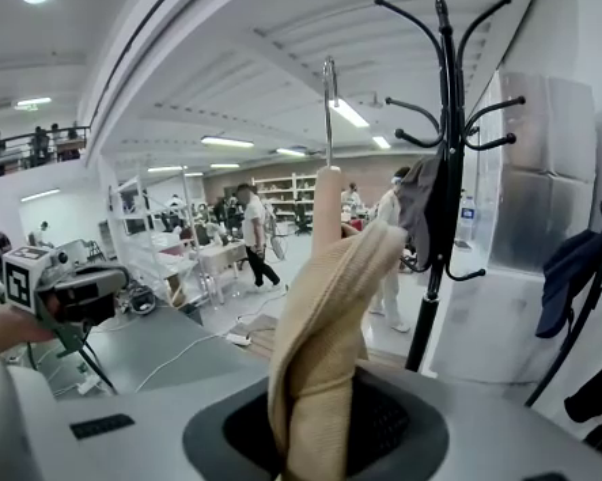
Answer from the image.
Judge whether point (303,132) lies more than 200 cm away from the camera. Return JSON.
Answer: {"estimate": true}
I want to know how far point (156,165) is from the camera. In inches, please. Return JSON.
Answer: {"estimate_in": 194}
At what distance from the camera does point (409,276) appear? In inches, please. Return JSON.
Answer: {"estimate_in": 126}
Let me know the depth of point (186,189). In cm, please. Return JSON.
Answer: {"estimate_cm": 250}
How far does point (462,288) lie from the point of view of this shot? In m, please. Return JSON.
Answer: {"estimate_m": 0.56}
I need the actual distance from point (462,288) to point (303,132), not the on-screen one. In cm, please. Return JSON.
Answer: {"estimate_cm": 475}
